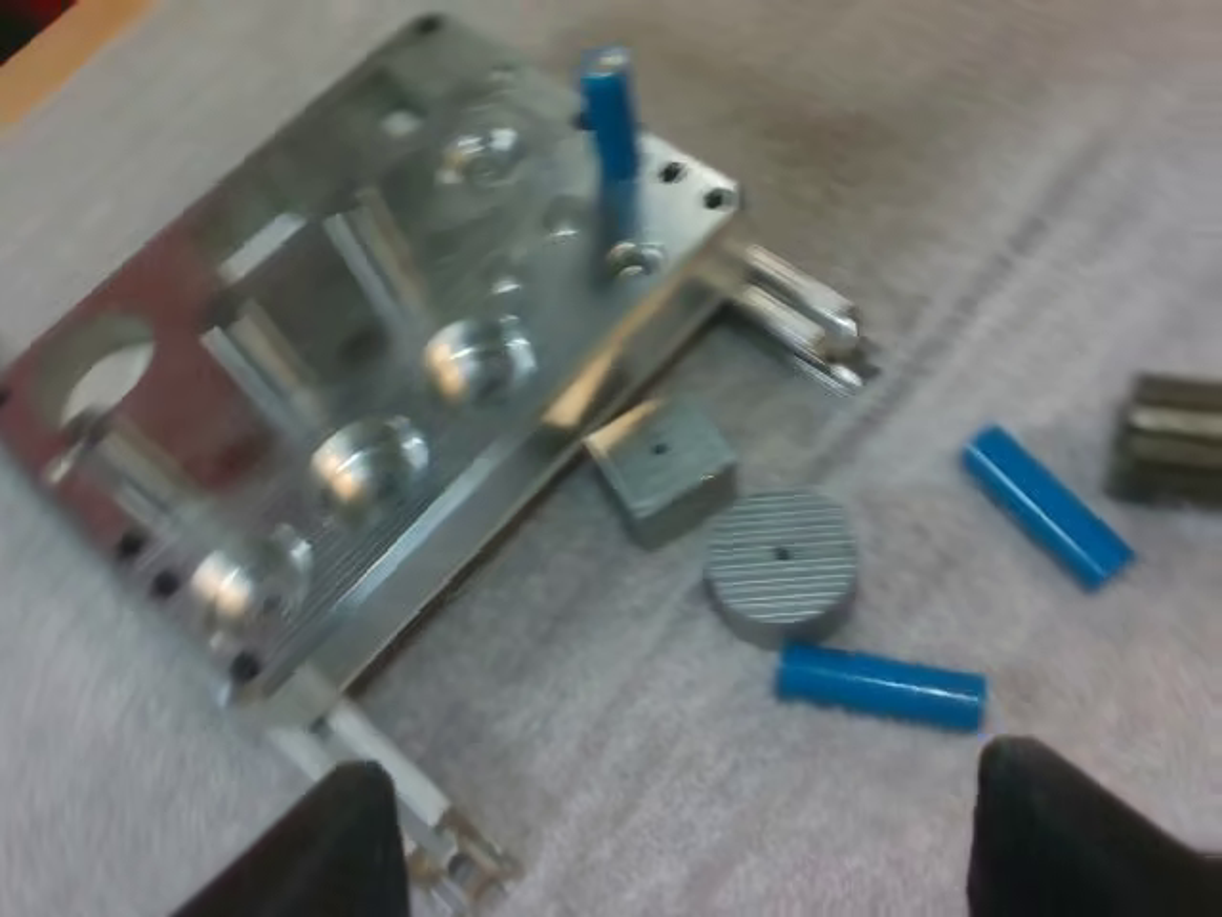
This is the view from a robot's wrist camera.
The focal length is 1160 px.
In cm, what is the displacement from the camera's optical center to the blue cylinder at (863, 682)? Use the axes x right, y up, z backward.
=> (7.2, -6.4, -36.8)
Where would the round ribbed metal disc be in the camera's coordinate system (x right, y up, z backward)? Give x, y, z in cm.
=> (4.9, -2.4, -38.1)
